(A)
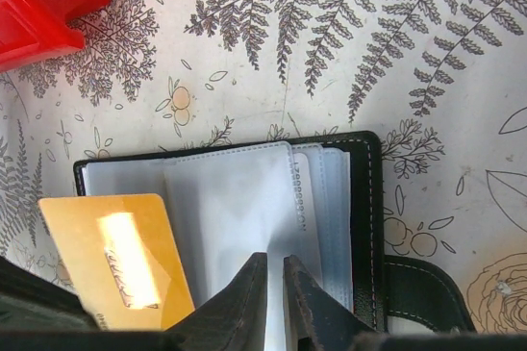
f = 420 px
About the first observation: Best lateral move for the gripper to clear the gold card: right.
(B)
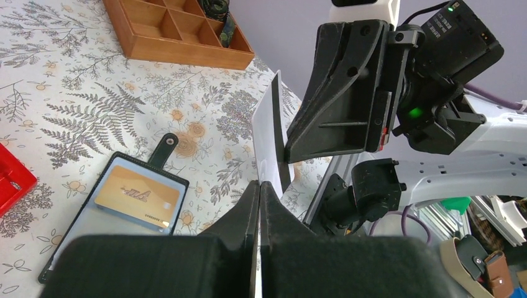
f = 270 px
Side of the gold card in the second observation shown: left.
